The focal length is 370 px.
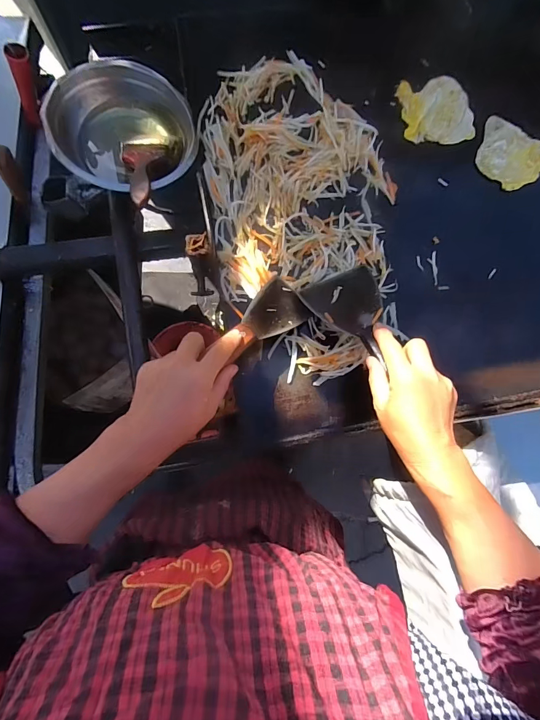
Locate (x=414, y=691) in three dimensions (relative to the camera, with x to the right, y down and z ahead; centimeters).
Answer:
(7.6, 17.4, 19.6)

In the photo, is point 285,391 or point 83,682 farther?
point 285,391

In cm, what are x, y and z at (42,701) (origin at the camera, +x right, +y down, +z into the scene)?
(-10.3, 15.4, 16.9)

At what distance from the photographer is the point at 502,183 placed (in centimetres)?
55.0

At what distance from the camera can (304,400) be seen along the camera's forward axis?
0.470m

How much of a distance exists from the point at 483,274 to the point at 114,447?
0.510 m

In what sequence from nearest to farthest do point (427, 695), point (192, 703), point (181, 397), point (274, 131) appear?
point (192, 703) → point (427, 695) → point (181, 397) → point (274, 131)

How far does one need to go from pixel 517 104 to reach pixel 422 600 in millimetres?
809

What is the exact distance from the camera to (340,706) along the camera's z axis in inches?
7.14

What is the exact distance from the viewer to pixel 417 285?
512 mm

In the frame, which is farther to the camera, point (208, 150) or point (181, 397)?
point (208, 150)

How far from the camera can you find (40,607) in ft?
0.967

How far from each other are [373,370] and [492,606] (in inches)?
8.89

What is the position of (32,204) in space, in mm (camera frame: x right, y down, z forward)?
(-383, -251, 604)

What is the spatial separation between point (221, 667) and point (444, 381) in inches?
11.73

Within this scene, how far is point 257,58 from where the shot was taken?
0.544 meters

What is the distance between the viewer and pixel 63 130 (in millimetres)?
492

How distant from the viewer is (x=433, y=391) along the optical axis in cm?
36.2

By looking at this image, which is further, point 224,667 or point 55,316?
point 55,316

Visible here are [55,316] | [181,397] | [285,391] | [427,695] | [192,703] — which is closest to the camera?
[192,703]

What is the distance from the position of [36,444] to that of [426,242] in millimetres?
616

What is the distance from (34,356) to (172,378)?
335mm

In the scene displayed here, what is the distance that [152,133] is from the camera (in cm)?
53.2
